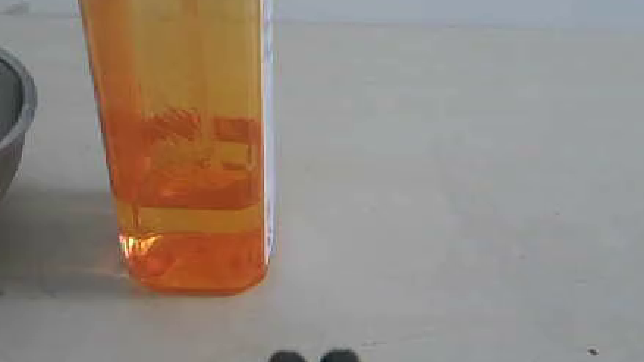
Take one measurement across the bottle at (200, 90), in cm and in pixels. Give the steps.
Actual span ~ 7.1 cm
Opposite edges: (93, 91), (265, 90)
Span in pixels = sqrt((265 - 93)**2 + (91 - 90)**2) = 172 px
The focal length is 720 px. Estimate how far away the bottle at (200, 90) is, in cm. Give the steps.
Depth = focal length * actual span / span in pixels = 720 * 7.1 / 172 = 29.7 cm
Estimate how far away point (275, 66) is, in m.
0.578
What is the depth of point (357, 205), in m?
0.433
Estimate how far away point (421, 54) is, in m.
0.610
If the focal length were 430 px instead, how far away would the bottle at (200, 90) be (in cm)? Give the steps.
Depth = focal length * actual span / span in pixels = 430 * 7.1 / 172 = 17.8 cm
